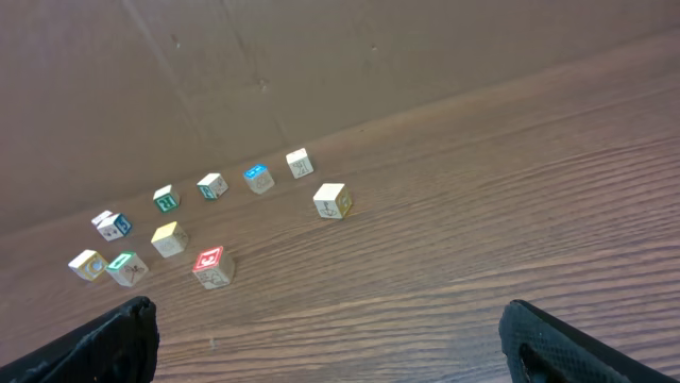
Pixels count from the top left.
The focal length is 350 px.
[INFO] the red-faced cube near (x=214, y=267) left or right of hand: Left
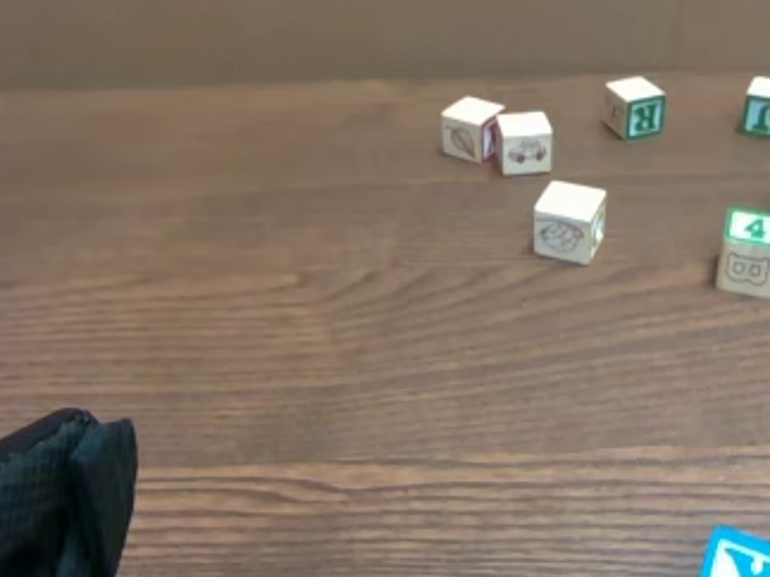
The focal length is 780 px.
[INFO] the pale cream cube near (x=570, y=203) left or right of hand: Right
